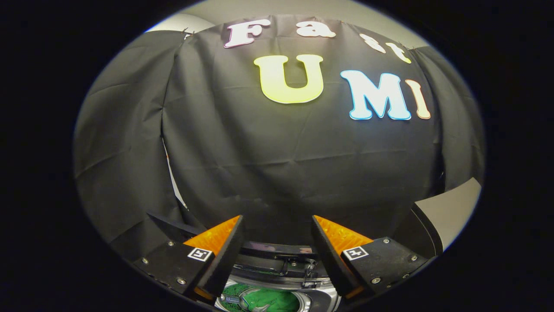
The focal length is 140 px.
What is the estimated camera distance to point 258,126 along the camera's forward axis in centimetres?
55.9

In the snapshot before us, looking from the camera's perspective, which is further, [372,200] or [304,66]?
[372,200]

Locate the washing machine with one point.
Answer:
(277, 277)

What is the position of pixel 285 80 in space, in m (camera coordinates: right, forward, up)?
(0.021, 0.531, 0.408)

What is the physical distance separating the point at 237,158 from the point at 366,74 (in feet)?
2.564

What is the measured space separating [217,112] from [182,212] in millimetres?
569

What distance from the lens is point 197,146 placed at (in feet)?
1.729

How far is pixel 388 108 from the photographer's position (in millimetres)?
492

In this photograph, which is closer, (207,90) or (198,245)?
(198,245)

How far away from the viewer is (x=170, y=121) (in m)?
0.471

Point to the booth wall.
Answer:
(294, 147)

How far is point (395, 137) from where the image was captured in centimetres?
52.1

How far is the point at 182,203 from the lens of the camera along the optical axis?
0.555 metres

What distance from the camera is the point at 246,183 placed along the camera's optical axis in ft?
1.979

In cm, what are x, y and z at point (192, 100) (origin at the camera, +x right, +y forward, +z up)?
(-38.7, 48.1, 31.0)

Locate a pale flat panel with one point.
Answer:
(454, 208)

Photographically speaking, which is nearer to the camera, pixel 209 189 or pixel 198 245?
pixel 198 245

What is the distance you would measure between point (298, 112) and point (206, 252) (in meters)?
0.597

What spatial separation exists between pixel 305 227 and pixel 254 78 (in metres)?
0.869

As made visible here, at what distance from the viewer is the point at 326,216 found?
0.651m
